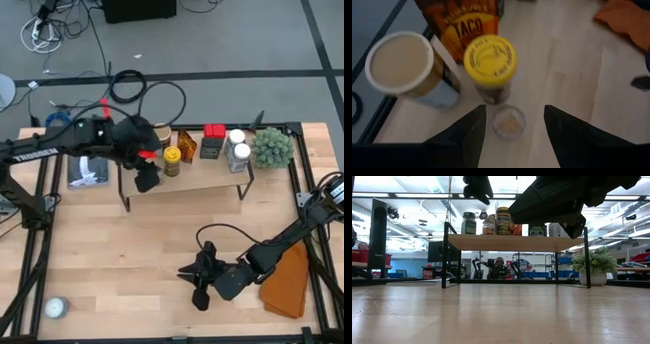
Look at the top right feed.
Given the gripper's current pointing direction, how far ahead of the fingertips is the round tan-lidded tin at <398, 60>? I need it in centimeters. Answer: 3.3
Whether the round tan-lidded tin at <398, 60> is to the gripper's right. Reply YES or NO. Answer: NO.
